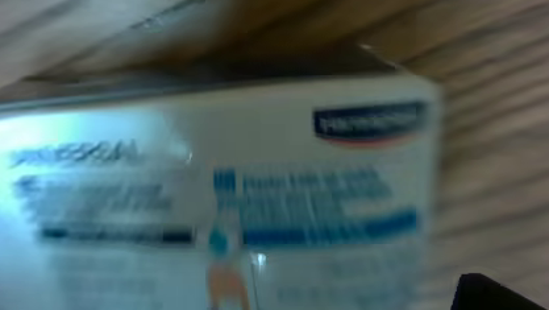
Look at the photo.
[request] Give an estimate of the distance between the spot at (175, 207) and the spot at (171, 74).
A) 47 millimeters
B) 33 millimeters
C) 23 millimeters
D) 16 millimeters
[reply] B
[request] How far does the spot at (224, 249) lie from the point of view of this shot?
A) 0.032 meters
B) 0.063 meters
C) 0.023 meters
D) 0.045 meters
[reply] B
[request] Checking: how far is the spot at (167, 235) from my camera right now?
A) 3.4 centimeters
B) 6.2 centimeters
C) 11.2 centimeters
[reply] B
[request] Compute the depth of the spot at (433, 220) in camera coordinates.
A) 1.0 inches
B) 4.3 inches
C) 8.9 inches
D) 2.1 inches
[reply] B
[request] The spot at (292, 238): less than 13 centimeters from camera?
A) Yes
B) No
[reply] A
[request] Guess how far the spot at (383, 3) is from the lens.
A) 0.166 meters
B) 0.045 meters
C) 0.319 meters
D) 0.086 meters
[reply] D
